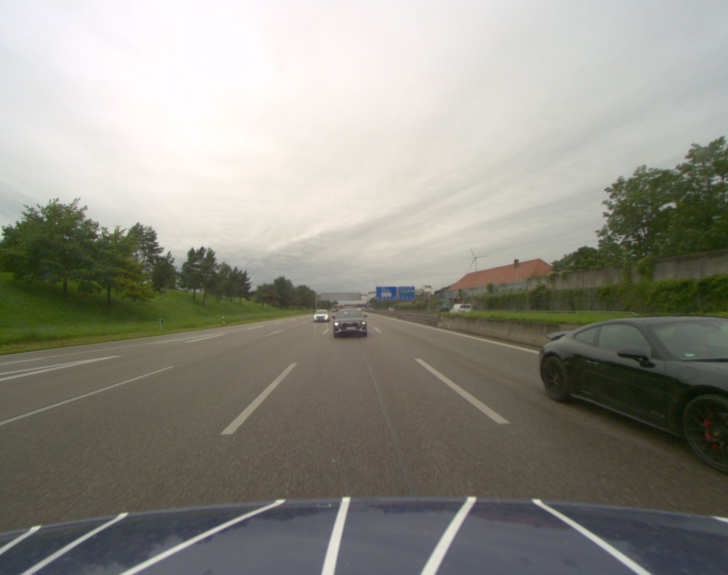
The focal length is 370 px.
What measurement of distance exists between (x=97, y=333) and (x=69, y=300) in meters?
14.4

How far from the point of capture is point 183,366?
10.8m

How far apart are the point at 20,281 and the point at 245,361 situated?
3779 cm

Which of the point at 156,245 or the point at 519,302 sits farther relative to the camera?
the point at 519,302

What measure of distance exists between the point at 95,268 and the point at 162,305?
17.7 meters

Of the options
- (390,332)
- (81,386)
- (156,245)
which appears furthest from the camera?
(156,245)

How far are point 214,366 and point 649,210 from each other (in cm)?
5337

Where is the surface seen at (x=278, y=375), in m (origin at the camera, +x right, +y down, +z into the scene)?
(-2.20, 2.24, 9.12)

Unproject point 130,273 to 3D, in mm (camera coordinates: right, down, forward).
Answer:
(-25255, -1361, 38925)

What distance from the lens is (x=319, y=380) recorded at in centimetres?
845

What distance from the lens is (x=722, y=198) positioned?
110 ft

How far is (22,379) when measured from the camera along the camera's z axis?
948 centimetres

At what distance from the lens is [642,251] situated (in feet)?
139

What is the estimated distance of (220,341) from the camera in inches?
798

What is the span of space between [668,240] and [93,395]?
157ft

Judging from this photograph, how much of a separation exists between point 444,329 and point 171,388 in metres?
18.4

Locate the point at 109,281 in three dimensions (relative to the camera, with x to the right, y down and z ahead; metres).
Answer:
(-26.21, -0.52, 36.83)

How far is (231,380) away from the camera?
8.61 m

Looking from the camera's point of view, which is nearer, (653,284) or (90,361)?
(90,361)

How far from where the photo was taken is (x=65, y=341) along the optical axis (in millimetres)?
22592

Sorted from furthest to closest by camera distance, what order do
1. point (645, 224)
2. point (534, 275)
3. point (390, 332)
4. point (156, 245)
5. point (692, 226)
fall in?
point (534, 275) → point (156, 245) → point (645, 224) → point (692, 226) → point (390, 332)

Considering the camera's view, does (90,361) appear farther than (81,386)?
Yes

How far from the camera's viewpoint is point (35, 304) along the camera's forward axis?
30.7 meters
